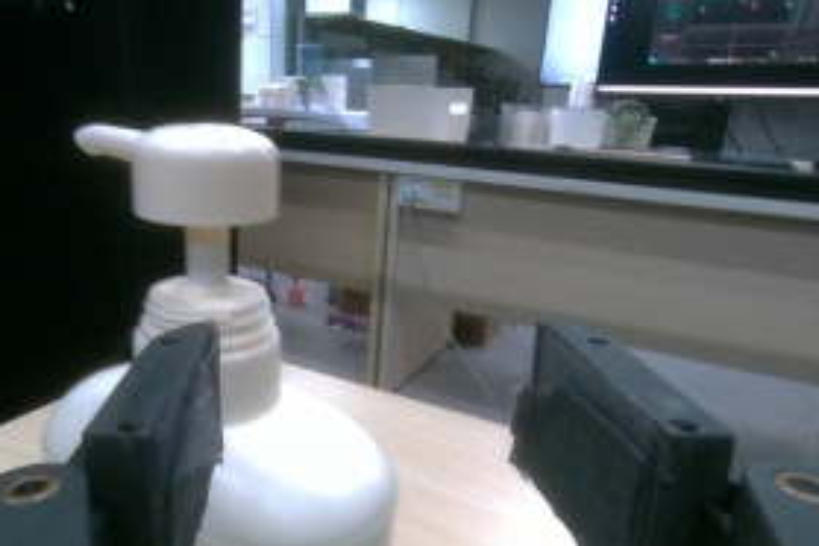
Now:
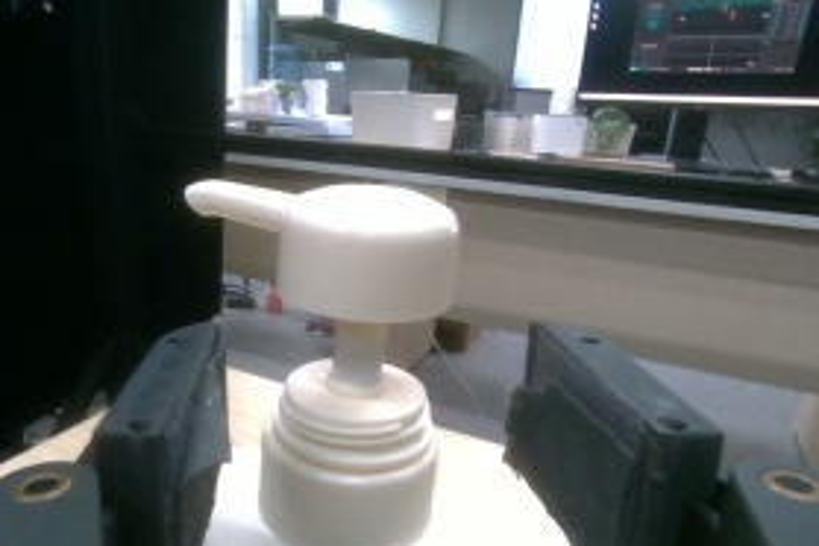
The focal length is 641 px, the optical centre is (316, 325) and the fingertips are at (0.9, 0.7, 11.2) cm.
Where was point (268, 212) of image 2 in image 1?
[127, 143]
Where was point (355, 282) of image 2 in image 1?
[190, 192]
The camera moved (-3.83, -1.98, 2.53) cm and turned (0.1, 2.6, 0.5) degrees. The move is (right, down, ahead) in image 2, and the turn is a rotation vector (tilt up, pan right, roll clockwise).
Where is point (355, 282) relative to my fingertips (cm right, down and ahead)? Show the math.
Same point in image 1: (190, 192)
Lens distortion: small
With the camera's turn undone = (190, 192) rotated by (-0.1, -2.6, -0.5) degrees = (158, 193)
Disparity in x = 158 - 355 = -197 px
Pixels from centre = 158 - 316 = -158 px
Depth = (focal length * move right - pixels from centre * move ahead) / disparity = (641 * (-3.83) - (-158) * 2.53) / (-197) = (-2455.03 - (-399.74)) / (-197) = -2055.29 / (-197) = 10.4 cm
Right of the camera = (x - centre x) * depth / focal length = (355 - 316) * 10.4 / 641 = 0.6 cm
Down from the camera = (y - centre y) * depth / focal length = (282 - 325) * 10.4 / 641 = -0.7 cm
Offset = (right, down, depth) - fingertips = (0.6, -0.7, 10.4) - (0.9, 0.7, 11.2) = (-0.3, -1.4, -0.8) cm
If I closed now, would that point be between the fingertips? maybe
